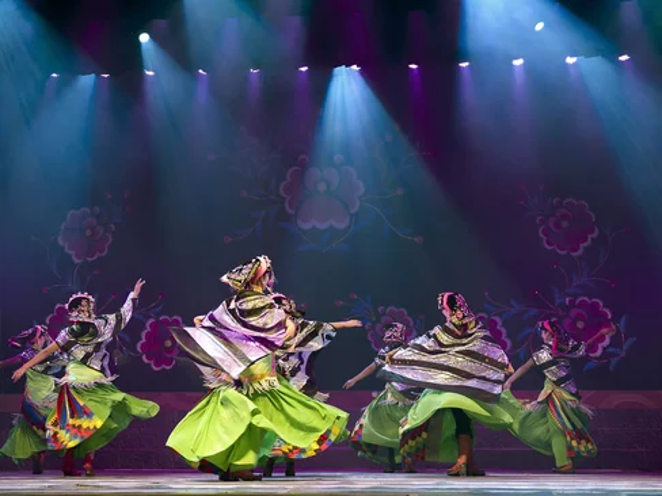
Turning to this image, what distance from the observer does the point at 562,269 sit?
10517 millimetres

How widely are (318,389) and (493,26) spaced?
153 inches

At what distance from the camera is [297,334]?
7.99 m

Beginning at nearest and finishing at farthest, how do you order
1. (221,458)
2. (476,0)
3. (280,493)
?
1. (280,493)
2. (221,458)
3. (476,0)

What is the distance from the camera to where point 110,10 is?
9117 mm

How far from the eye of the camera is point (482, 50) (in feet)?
33.6

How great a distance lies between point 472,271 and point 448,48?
2303mm

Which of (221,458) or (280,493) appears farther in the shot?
(221,458)

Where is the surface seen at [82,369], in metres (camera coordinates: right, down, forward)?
(-2.09, 1.02, 8.48)

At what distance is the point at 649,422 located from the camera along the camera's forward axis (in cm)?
1019

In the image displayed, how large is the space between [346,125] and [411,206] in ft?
3.66

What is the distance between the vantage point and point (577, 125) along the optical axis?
1065cm

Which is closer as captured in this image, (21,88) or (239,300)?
(239,300)

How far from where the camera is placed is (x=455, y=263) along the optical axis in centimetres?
1062

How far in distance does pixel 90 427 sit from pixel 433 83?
5124mm

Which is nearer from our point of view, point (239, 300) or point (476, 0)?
point (239, 300)

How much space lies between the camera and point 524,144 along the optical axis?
10.7 metres

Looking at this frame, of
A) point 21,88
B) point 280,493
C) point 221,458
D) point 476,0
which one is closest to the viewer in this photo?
point 280,493

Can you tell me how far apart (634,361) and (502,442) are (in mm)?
1550

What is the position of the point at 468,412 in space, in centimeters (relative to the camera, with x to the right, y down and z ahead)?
(107, 129, 796)

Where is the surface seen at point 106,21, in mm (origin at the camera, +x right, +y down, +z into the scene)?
(-2058, -2084, 9271)

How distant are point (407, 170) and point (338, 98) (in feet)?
3.48

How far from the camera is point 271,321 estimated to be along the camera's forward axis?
7.16 metres
